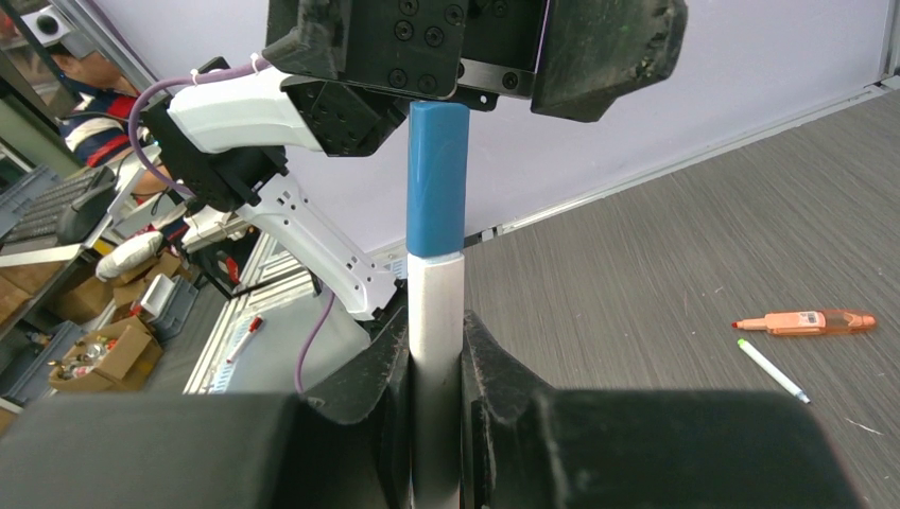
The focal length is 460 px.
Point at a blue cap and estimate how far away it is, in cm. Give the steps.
Location: (437, 180)
Opposite edges: (435, 256), (439, 103)
Apparent size = √((439 - 435)² + (256 - 103)²) = 153 px
True size ≈ 3.0 cm
Distance = focal length · true size / apparent size = 460 · 3.0 / 153 = 9.0 cm
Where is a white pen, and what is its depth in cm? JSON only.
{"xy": [435, 350], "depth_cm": 10.1}
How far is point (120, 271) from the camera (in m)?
3.074
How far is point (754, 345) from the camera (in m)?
0.477
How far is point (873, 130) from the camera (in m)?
0.596
